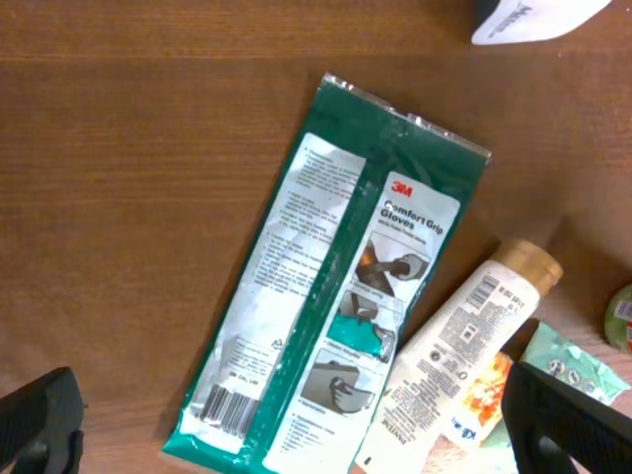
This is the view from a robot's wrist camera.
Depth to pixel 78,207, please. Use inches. 11.7 inches
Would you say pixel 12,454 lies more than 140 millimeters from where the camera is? No
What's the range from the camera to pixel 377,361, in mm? 319 millimeters
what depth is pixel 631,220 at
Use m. 0.393 meters
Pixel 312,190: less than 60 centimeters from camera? Yes
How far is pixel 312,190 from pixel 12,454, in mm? 263 millimeters
